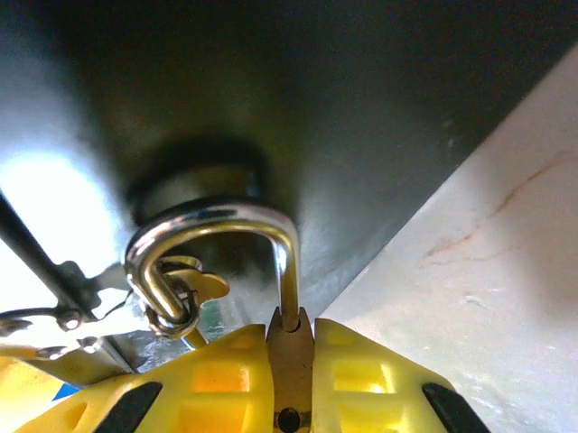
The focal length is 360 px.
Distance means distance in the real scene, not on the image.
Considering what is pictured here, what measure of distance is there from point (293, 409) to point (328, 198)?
43mm

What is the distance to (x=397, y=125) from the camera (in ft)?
0.184

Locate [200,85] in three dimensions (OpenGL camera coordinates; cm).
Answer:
(-1.0, 1.6, -4.3)

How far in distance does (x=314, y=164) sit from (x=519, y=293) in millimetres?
43

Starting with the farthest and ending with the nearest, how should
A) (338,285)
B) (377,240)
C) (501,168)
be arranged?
(338,285)
(377,240)
(501,168)

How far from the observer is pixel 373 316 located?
0.356 feet

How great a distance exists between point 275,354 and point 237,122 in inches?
2.07

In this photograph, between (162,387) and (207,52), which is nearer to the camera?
(207,52)

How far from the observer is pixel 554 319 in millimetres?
57

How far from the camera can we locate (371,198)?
2.84 inches

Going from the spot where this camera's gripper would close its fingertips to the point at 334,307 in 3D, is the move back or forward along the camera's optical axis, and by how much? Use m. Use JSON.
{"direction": "forward", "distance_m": 0.037}

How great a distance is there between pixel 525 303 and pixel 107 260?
7.8 centimetres

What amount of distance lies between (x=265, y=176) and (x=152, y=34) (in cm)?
2.8

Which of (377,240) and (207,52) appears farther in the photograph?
(377,240)

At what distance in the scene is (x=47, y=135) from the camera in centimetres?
4.4

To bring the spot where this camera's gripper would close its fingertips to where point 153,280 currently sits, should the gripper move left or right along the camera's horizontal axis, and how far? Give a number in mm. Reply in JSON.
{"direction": "left", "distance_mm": 25}

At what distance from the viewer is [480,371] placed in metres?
0.074

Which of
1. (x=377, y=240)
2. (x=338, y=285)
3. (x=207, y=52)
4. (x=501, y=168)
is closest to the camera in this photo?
(x=207, y=52)

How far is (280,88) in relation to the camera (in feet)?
0.151

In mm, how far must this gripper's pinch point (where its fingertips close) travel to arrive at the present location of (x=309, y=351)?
17

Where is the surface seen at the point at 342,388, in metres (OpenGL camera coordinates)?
(0.012, -0.036, -0.073)

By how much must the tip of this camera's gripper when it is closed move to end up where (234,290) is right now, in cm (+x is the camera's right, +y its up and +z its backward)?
(-1.6, 1.3, -0.3)

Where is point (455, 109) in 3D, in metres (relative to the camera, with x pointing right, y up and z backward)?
(0.026, 0.016, -0.055)

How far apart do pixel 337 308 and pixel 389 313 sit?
3.1 cm

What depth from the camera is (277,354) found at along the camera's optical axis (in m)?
0.078

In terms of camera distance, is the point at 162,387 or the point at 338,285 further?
the point at 338,285

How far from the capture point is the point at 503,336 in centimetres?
6.7
